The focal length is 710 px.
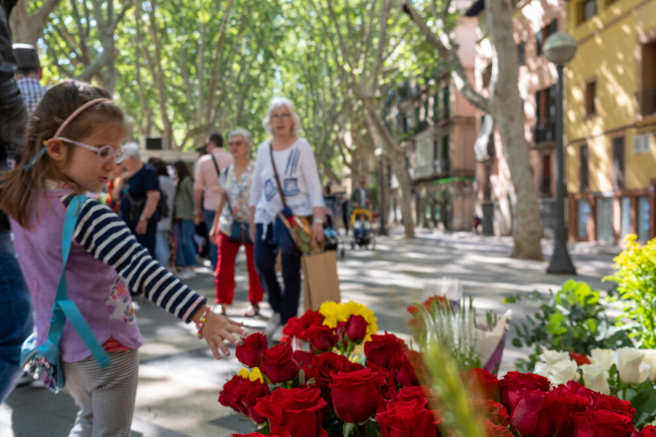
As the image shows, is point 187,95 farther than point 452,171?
No

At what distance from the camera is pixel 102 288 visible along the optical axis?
230cm

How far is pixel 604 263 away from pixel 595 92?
14.2 m

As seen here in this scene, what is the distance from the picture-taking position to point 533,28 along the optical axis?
110 feet

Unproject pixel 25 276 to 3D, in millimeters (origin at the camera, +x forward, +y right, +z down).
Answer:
(2319, -1006, 191)

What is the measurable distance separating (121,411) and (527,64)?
34.6 m

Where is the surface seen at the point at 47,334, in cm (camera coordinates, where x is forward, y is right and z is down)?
(218, -87, 36)

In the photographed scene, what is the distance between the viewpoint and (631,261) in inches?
140

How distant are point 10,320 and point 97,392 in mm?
441

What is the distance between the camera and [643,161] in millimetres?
24211

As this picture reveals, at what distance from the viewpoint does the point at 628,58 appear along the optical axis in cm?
2531

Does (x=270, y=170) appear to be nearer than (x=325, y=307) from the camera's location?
No

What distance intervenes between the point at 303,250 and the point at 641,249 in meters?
2.72

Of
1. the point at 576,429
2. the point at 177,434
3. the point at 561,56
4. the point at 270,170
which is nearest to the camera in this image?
the point at 576,429

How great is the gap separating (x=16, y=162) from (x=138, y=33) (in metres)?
19.8

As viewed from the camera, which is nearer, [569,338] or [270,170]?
[569,338]

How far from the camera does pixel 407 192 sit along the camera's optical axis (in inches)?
1048

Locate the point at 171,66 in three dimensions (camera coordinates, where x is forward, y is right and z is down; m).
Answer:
(32.12, -7.14, -6.92)

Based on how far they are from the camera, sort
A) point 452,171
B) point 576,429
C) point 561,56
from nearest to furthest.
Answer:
point 576,429
point 561,56
point 452,171

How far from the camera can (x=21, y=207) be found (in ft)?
7.27

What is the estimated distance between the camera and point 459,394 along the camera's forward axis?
0.40 metres

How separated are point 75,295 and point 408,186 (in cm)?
2456

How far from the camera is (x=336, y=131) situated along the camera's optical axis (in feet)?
133
